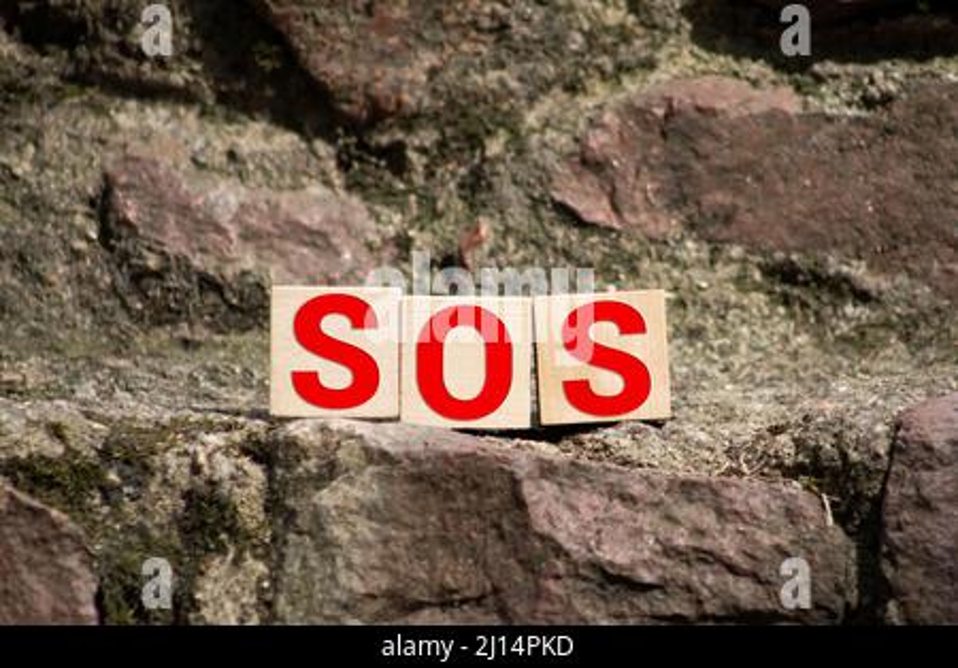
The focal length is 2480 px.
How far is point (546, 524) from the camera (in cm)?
52.6
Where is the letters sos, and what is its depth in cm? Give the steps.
Position in the image: (467, 356)
Edges: (271, 352), (667, 360)
Apparent span = √((667 - 271)² + (360 - 352)²) = 396 px
Physical span ≈ 9.1 cm
Depth = focal length · physical span / apparent span = 2480 · 9.1 / 396 = 57.0 cm
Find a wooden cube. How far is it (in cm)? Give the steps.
Position in the image: (601, 356)
Edges: (537, 371), (665, 343)
Apparent span = √((665 - 537)² + (371 - 343)²) = 131 px
Physical span ≈ 3.0 cm
Depth = focal length · physical span / apparent span = 2480 · 3.0 / 131 = 56.8 cm
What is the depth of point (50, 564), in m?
0.52
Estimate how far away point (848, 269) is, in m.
0.61
